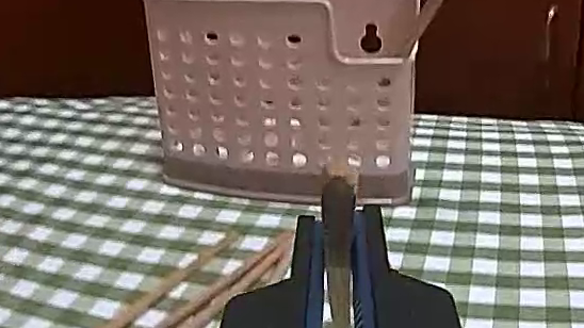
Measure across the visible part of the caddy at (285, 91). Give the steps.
Actual size ≈ 18.3 cm
Edges: (154, 89), (414, 93)
Size in the image = √((414 - 154)² + (93 - 89)²) = 260 px
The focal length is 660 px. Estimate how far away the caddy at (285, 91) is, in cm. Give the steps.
Distance from the camera = focal length · actual size / size in the image = 660 · 18.3 / 260 = 46.5 cm
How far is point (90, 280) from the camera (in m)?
0.362
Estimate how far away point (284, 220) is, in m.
0.433
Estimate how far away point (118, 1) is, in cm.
105.1
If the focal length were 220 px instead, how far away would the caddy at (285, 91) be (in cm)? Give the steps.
Distance from the camera = focal length · actual size / size in the image = 220 · 18.3 / 260 = 15.5 cm
